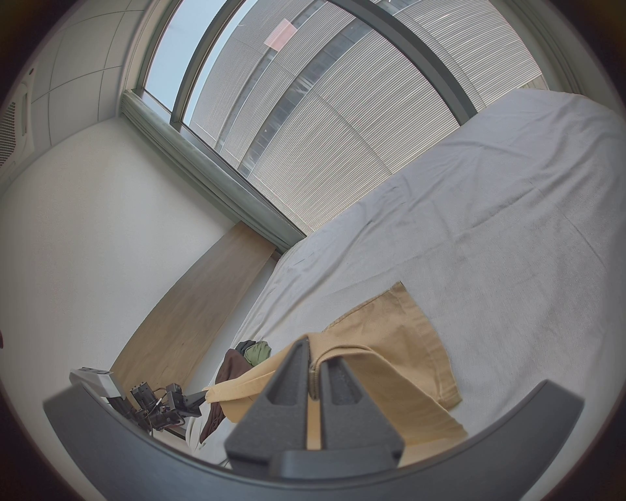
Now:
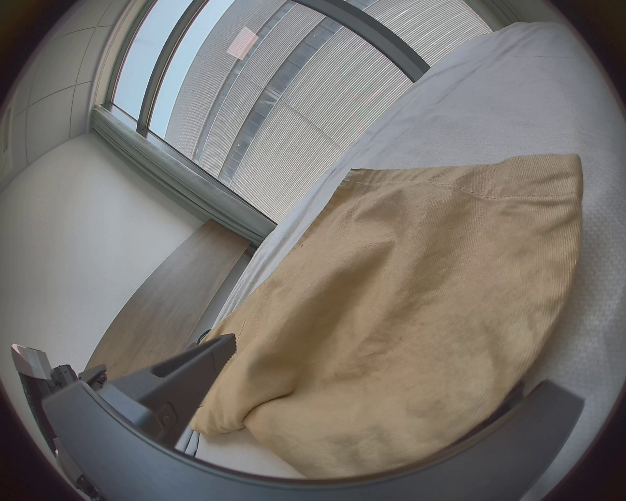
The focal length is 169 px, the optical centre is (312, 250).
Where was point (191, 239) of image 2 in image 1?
[223, 241]
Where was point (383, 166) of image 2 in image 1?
[411, 281]
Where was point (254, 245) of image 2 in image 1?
[280, 250]
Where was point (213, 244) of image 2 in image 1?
[242, 246]
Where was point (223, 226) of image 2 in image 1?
[252, 229]
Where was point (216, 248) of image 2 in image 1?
[245, 251]
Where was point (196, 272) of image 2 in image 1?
[226, 273]
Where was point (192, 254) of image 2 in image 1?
[223, 256]
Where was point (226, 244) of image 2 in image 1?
[254, 247]
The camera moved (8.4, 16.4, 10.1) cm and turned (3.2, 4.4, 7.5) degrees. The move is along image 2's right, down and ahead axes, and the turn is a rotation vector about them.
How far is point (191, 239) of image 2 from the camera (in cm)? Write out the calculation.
In image 1: (223, 241)
Lens distortion: too large to triangulate
Depth by eye ~ 103.0 cm
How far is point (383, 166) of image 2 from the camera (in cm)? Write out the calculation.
In image 1: (411, 281)
Lens distortion: too large to triangulate
Depth by eye ~ 20.7 cm
